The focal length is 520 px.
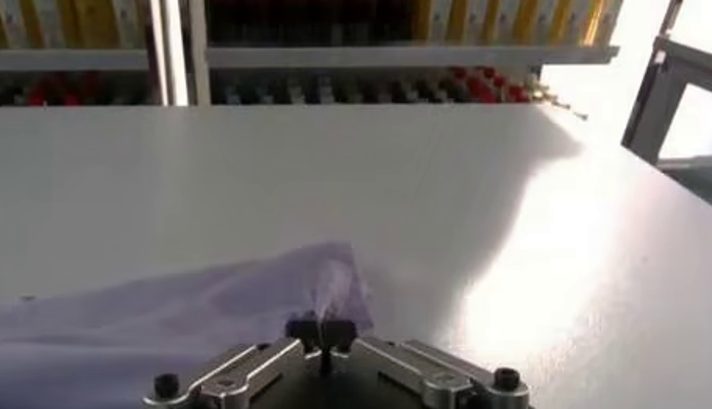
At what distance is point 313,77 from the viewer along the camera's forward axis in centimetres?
128.8

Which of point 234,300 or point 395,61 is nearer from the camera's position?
point 234,300

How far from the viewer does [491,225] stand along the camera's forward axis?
1.263 feet

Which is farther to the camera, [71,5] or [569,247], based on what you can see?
[71,5]

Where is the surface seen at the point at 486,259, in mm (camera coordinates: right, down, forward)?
(84, 37, 348)

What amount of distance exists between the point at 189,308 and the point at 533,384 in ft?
0.603

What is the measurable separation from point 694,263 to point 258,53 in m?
0.851

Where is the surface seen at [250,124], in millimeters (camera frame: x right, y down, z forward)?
(-106, -80, 511)

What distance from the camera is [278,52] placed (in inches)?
40.48

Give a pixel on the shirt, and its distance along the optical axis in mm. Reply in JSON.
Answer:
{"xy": [36, 345], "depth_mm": 242}

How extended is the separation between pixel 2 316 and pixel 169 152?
0.213 metres

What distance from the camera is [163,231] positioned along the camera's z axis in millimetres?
342

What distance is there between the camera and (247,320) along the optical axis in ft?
0.915

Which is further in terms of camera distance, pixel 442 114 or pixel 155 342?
pixel 442 114

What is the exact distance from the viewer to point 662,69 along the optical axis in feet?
3.381

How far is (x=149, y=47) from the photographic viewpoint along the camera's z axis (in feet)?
2.968

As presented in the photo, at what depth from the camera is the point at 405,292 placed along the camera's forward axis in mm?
312

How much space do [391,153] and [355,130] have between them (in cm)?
5.8
